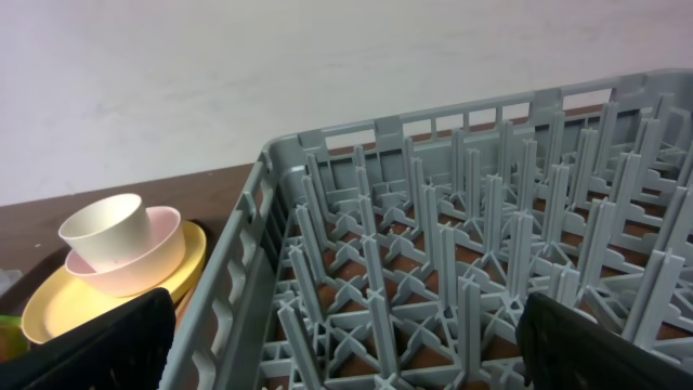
Which direction on screen, down or up, brings the plate @ 66,303 to the cup?
(1) down (2) up
2

Looking at the picture, is the cup to the right or to the left of the fingertips?
(1) right (2) left
2

choose left or right: which way must the plate @ 66,303 move to be horizontally centred in the image?
(1) right (2) left
1

